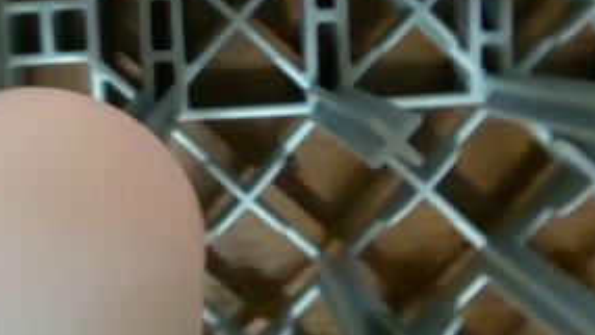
Q1. Please tell me the depth of the spot at pixel <317, 306> as seen from the camera. Roughly is fine.
A1. 24 centimeters.

Q2. Depth to the spot at pixel <564, 304>, please. Roughly is fine.
A2. The depth is 18 centimeters.

Q3. What's the distance to the spot at pixel <265, 179> from the camera position? Roughly is fine.
A3. Approximately 20 centimeters.

Q4. Find the depth of the spot at pixel <392, 75>. Roughly is fine.
A4. Looks like 21 centimeters.

Q5. i need the depth for the spot at pixel <573, 171>
Roughly is fine.
A5. The depth is 22 centimeters.

